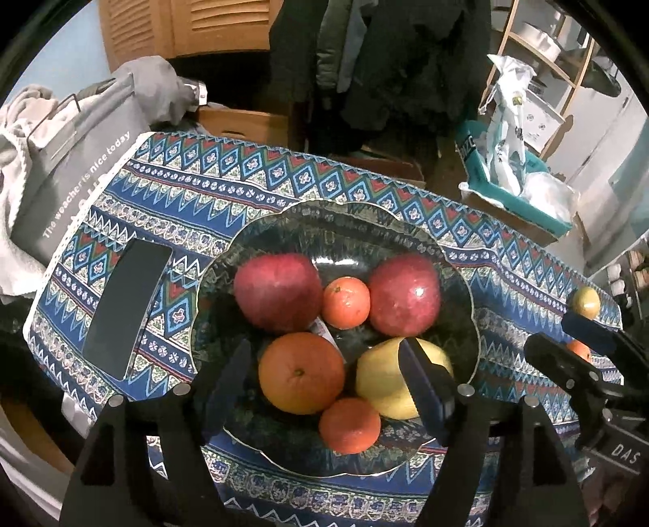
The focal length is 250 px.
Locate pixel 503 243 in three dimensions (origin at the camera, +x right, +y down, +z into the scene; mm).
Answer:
(253, -42, 281)

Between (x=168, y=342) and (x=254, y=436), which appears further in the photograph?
(x=168, y=342)

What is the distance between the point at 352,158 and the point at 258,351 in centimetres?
62.9

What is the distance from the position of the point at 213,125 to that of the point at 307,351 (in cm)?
80.5

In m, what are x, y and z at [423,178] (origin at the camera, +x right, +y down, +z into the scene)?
(0.286, -0.270, 0.630)

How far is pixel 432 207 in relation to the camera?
0.966 feet

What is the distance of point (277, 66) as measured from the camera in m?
0.391

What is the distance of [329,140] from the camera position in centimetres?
67.1

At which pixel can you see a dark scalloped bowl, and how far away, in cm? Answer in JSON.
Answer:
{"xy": [357, 219], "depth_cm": 25.1}

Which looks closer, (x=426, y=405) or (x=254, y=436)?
(x=426, y=405)

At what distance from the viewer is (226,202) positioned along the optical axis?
0.921ft

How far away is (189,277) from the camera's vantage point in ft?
0.787

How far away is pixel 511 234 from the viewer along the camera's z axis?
0.285 meters

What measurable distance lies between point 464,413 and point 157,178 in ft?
1.309

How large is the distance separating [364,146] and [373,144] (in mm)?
32

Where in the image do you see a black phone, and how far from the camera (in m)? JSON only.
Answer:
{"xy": [126, 312], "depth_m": 0.201}

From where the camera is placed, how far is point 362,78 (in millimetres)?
353

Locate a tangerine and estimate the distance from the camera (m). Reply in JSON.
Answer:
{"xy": [350, 426], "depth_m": 0.147}

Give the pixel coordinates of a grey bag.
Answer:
(73, 178)

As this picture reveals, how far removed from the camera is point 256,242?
23.3cm

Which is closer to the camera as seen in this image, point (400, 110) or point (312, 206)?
point (312, 206)

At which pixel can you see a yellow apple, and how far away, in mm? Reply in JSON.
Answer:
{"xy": [379, 381], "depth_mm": 164}
